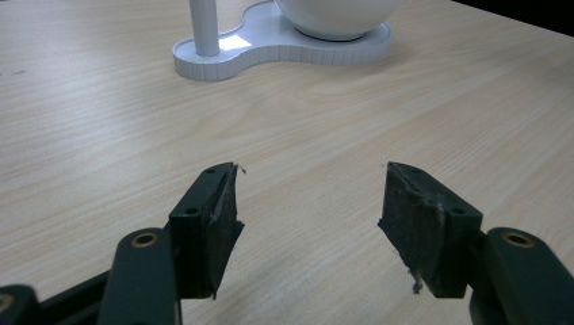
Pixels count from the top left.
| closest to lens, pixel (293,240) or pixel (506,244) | Pixel (506,244). |
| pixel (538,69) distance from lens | 31.6 centimeters. |
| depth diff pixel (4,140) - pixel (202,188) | 8.7 centimeters. |
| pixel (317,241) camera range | 13.7 centimeters. |
